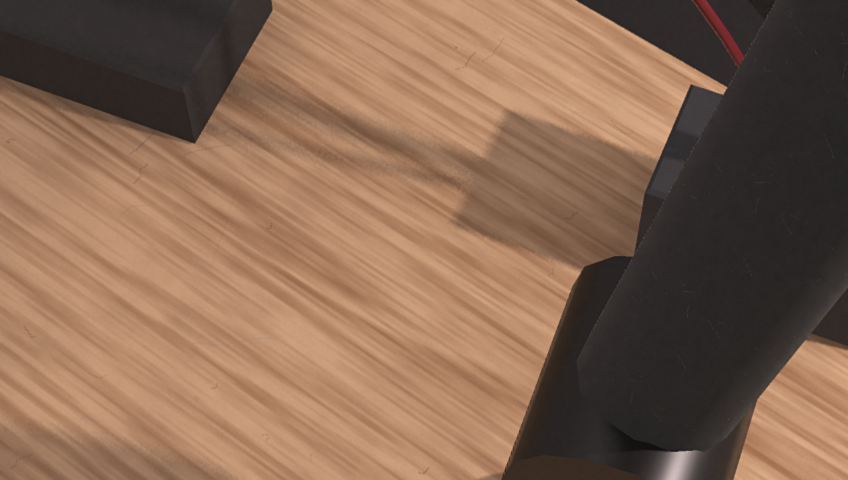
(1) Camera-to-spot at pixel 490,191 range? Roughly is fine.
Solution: Around 37 inches
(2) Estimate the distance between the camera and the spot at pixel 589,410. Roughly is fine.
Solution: Around 25 inches
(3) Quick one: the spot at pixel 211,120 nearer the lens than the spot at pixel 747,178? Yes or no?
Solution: No
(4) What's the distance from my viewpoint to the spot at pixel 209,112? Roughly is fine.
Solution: Around 37 inches
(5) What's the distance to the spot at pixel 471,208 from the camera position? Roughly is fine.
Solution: Around 36 inches
